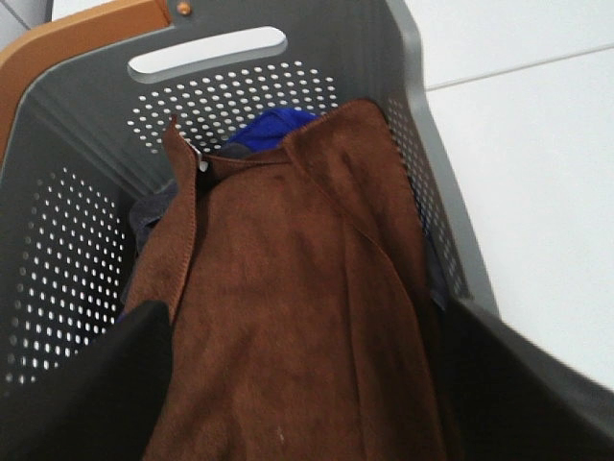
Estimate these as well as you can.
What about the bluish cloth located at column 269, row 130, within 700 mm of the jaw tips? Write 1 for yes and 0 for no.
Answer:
1
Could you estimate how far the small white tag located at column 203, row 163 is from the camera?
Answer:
Around 364 mm.
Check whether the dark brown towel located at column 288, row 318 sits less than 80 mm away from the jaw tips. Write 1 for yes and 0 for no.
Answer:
0
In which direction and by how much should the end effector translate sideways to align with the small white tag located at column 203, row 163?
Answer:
74 mm left.
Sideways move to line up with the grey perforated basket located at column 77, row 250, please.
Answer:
164 mm left.
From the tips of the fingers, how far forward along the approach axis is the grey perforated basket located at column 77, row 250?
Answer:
Around 218 mm.
